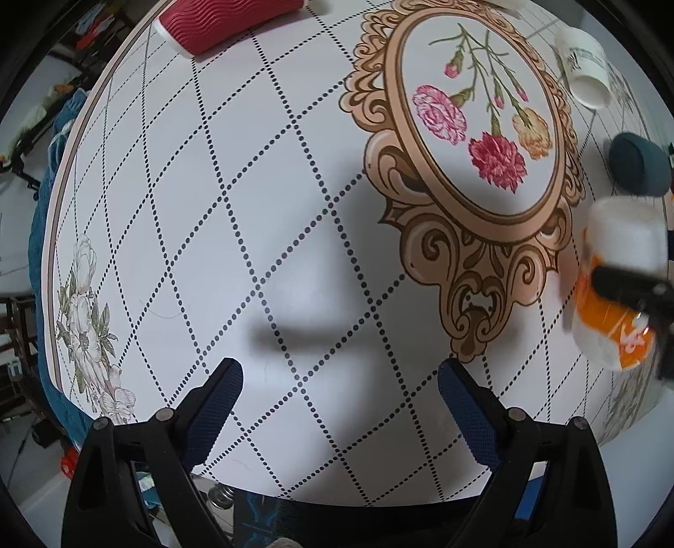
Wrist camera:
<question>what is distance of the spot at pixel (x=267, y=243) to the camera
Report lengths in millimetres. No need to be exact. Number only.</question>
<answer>155</answer>
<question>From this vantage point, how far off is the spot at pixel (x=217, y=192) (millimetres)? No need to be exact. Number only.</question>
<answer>153</answer>
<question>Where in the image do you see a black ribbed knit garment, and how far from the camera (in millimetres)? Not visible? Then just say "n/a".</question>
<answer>n/a</answer>
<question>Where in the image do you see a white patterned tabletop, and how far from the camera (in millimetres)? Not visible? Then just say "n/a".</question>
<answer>(x=294, y=210), 154 mm</answer>
